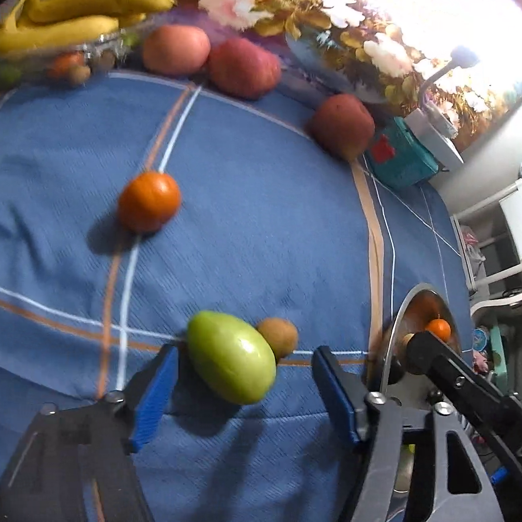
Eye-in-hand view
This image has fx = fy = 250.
In this image, would the loose tangerine be right or left of the brown kiwi?
Answer:
left
The loose tangerine remains still. In the picture, must the green oval fruit at pixel [231, 357] travel down or up to get to it?
Answer:
up
Image-space vertical direction needed to move the loose tangerine onto the brown kiwi: up or down?
Answer:
down
